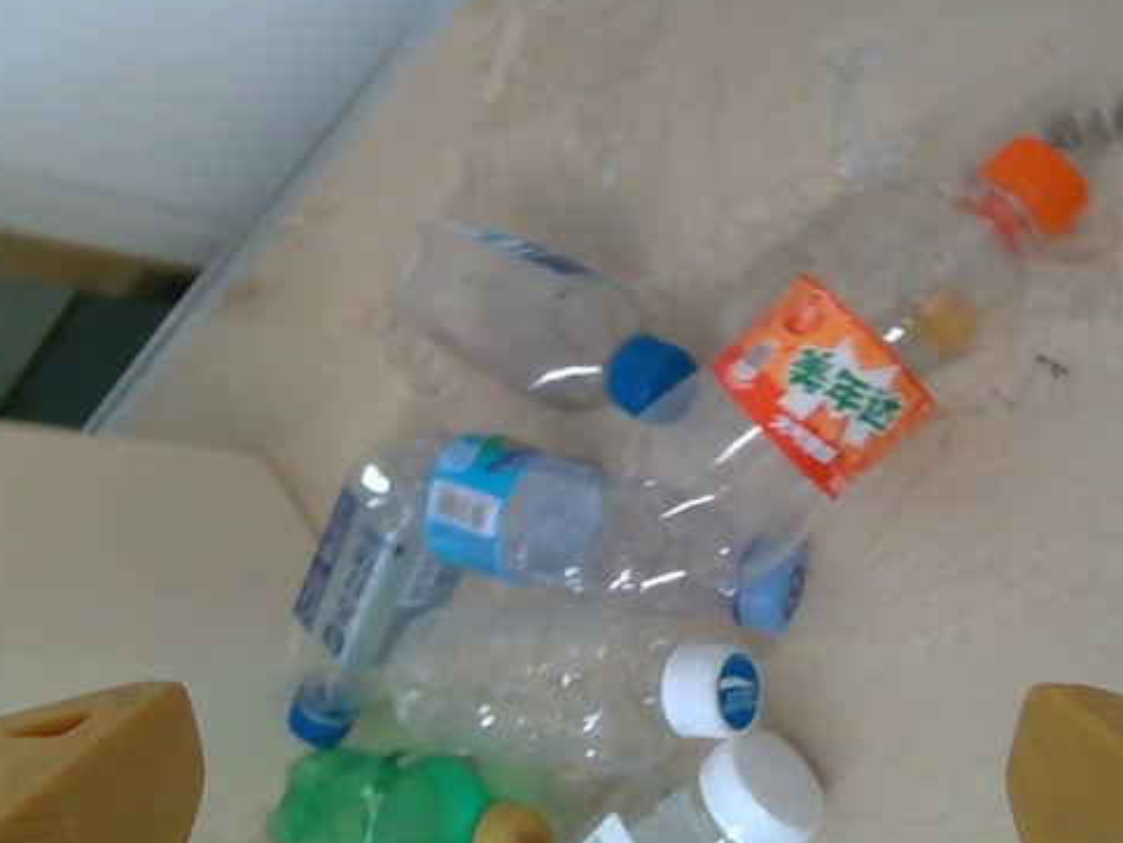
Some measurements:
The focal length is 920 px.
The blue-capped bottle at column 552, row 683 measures 6 cm across.
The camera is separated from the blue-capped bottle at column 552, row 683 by 33 cm.
